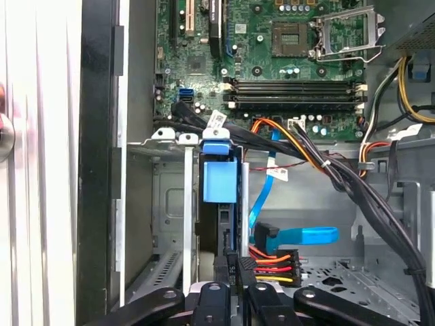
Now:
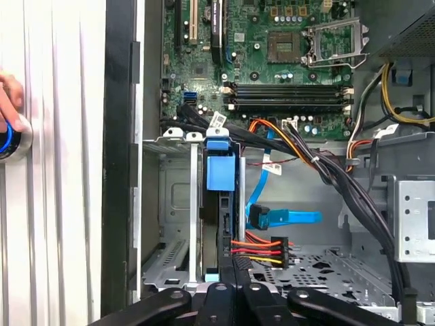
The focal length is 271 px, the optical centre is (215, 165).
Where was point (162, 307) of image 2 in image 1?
on the gripper
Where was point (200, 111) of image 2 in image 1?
[198, 110]
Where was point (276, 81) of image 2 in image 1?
[282, 76]
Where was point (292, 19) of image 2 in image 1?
[299, 8]
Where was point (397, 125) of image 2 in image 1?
[420, 125]
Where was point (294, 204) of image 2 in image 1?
[302, 212]
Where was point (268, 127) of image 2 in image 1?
[272, 127]
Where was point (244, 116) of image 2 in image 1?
[246, 115]
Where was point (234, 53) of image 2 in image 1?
[234, 46]
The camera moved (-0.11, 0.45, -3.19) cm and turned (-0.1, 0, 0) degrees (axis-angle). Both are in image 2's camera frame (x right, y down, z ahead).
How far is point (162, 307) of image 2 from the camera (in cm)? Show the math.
Same point in image 1: it moves with the camera, so can't triangulate
Estimated depth ~ 9.7 cm
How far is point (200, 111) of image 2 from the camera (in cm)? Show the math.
Same point in image 1: (198, 110)
Lens distortion: small
Without the rotation = (198, 110) rotated by (0.1, 0, 0) degrees = (198, 110)
Parallax in x = 198 - 200 = -2 px, too small to triangulate
Estimated depth ~ 34.1 cm
